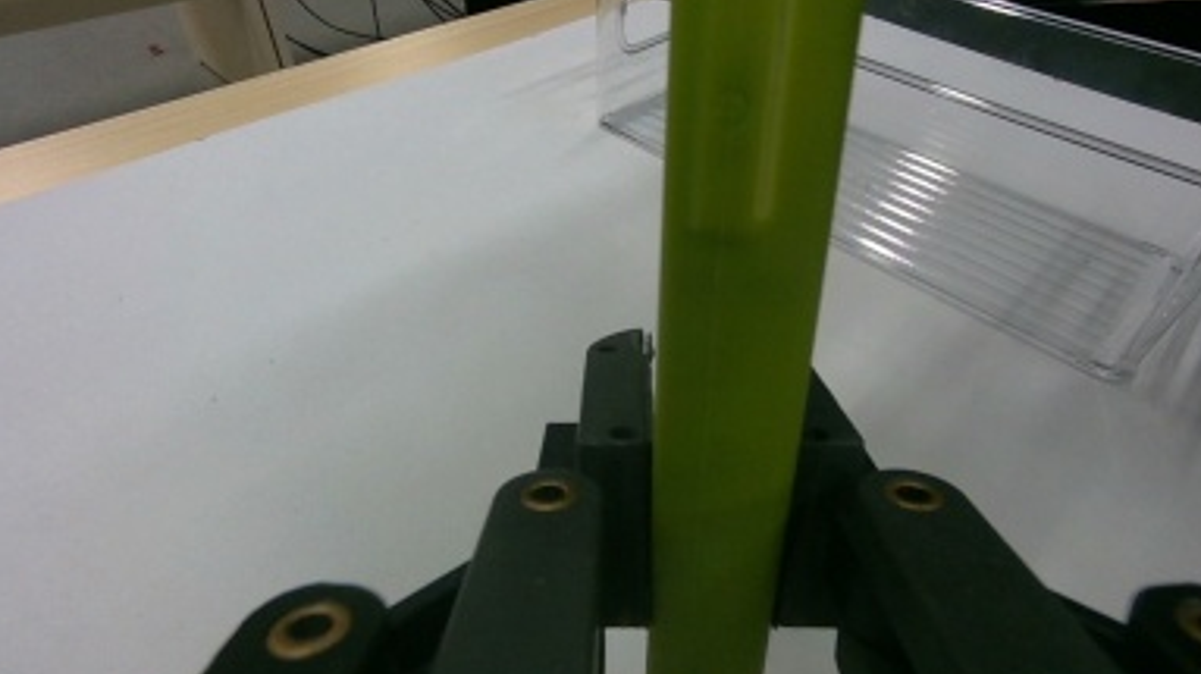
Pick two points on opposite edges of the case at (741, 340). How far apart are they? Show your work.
Real size ≈ 1.5 cm
Opposite edges: (661, 336), (814, 344)
Size in pixels = √((814 − 661)² + (344 − 336)²) = 153 px
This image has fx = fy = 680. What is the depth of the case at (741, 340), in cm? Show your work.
Depth = focal length × real size ÷ size in pixels = 680 × 1.5 ÷ 153 = 6.7 cm
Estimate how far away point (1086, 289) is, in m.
0.27
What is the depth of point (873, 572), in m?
0.07
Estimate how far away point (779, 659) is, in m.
0.17
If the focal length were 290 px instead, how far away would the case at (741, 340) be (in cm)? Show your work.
Depth = focal length × real size ÷ size in pixels = 290 × 1.5 ÷ 153 = 2.8 cm
